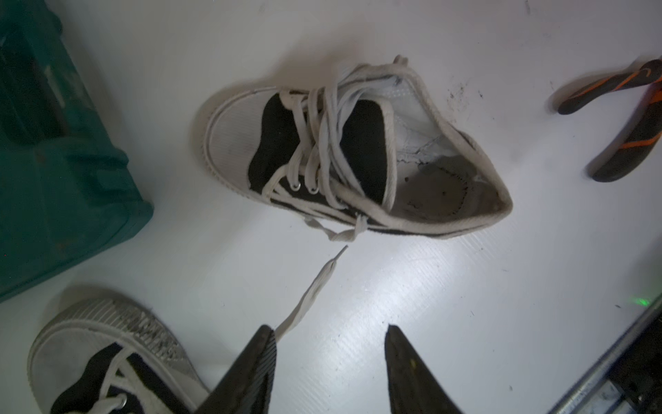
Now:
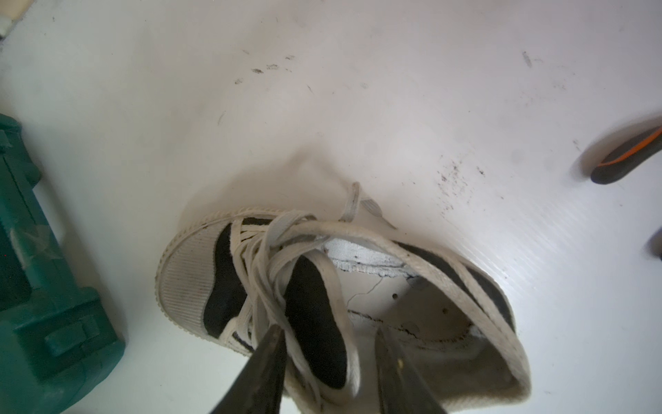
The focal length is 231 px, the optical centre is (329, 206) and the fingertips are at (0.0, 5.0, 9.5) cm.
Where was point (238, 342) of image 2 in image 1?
[284, 189]
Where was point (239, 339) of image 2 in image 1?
[286, 185]
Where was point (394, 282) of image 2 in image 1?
[407, 167]
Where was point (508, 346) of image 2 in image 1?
[498, 185]
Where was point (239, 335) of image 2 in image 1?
[289, 179]
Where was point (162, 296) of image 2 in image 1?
[209, 148]
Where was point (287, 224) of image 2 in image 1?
[351, 70]
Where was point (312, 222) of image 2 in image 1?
[377, 66]
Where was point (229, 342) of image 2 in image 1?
[274, 190]
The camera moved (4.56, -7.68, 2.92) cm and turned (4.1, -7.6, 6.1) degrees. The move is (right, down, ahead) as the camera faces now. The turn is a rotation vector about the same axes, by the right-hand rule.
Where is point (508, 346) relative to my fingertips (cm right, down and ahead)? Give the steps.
In image 1: (498, 185)
Lens distortion: small
With the camera's turn undone = (498, 185) rotated by (-4.1, 7.6, -6.1) degrees = (546, 179)
Disparity in y = 179 − 346 = -167 px
Pixels from centre = 179 − 206 = -27 px
Depth = (focal length × move down − pixels from centre × move ahead) / disparity = (231 × (-7.68) − (-27) × 2.92) / (-167) = (-1774.08 − (-78.84)) / (-167) = -1695.24 / (-167) = 10.2 cm
Right of the camera ≈ 7.9 cm
Down from the camera ≈ 5.9 cm
From the fingertips = (right, down, depth) − fingertips = (7.9, 5.9, 10.2) − (0.0, 5.0, 9.5) = (7.9, 0.9, 0.7) cm
Between the fingers? no
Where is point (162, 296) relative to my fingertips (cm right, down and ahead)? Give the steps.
In image 1: (209, 148)
Lens distortion: small, but non-square pixels can throw off triangulation
Estimated depth ≈ 16.1 cm
Right of the camera ≈ -11.7 cm
Down from the camera ≈ 5.9 cm
From the fingertips = (right, down, depth) − fingertips = (-11.7, 5.9, 16.1) − (0.0, 5.0, 9.5) = (-11.7, 0.9, 6.6) cm
Between the fingers? no
